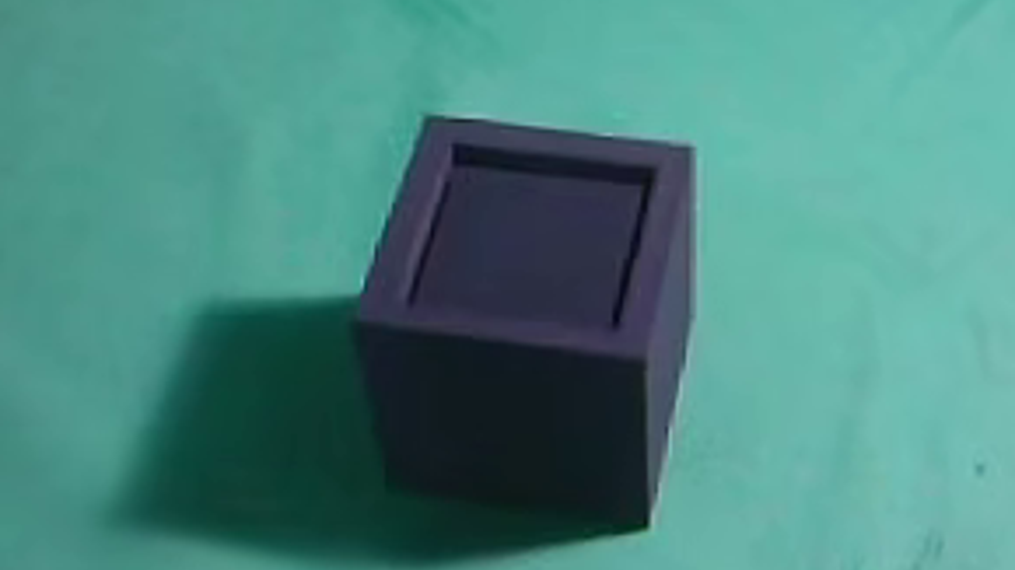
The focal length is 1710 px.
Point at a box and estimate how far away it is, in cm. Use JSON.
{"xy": [533, 316], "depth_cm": 46.0}
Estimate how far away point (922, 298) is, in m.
0.570
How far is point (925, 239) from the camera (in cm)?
58.7
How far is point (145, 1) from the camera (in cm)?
67.9
